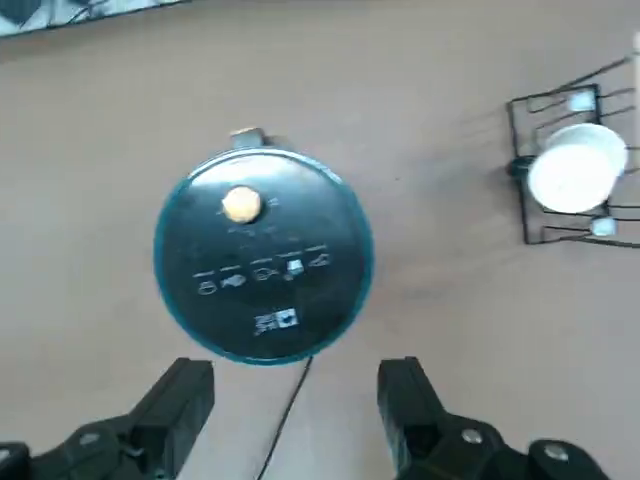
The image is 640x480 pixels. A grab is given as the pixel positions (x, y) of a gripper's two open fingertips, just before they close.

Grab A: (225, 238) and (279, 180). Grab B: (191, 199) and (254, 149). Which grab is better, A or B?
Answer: A

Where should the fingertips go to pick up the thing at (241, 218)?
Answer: [[244, 175], [249, 233]]

